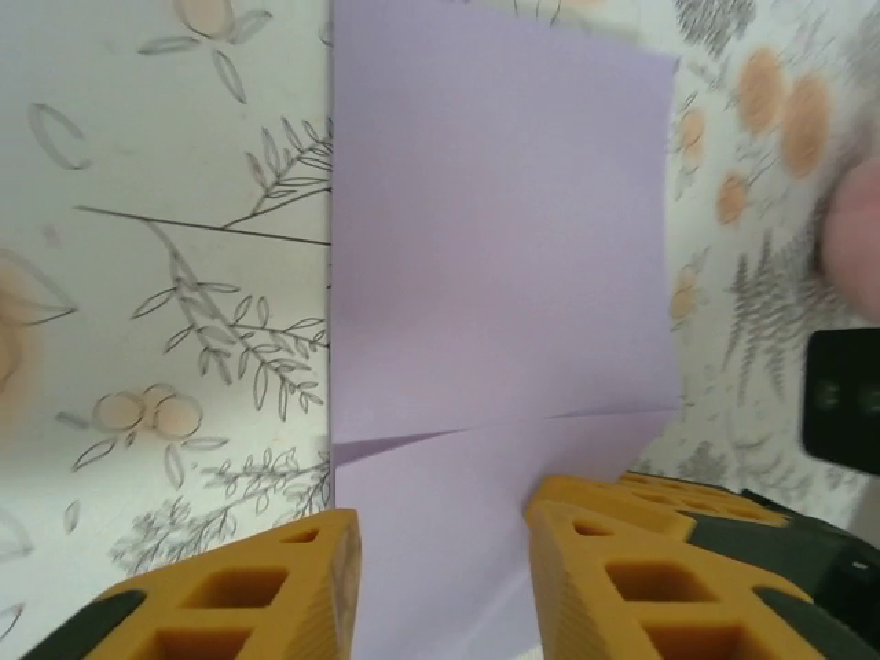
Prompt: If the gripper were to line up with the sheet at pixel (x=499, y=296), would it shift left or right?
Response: right

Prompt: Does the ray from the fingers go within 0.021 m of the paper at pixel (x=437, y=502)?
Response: no

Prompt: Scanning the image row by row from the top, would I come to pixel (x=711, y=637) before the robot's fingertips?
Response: no

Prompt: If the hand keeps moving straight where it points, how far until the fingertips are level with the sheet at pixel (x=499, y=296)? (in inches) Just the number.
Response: 2.7

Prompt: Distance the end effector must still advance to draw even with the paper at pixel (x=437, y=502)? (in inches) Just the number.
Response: 1.8

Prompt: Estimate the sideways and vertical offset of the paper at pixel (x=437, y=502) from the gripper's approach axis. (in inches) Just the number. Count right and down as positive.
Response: -0.1, 1.4

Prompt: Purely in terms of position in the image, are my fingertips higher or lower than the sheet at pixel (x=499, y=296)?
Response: lower

